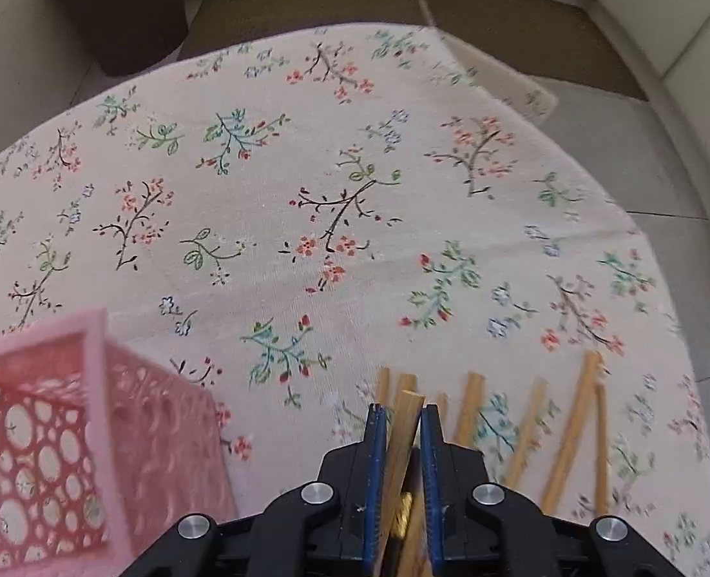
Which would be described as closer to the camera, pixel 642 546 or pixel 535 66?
pixel 642 546

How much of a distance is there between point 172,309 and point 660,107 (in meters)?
0.973

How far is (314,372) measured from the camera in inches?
7.28

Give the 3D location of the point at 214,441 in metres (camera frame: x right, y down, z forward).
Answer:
(-0.066, 0.068, 0.165)

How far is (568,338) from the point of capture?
0.193 metres

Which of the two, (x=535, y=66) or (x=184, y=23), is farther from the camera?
(x=535, y=66)

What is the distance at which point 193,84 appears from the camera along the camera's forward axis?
0.778 feet

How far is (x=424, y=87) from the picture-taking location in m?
0.243

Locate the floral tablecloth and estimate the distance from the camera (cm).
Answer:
(342, 190), 21.7 cm

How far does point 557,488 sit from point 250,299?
183mm

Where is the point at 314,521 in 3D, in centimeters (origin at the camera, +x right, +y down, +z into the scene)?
(-0.9, 4.6, 7.0)

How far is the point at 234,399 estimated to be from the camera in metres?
0.180

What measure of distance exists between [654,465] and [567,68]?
2.700 ft

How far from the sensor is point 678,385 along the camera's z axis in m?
0.182

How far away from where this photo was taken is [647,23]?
1.830 ft

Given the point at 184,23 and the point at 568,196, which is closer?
the point at 568,196

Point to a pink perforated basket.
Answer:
(52, 448)

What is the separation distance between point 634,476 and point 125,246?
0.319 metres

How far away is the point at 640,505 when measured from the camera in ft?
0.514
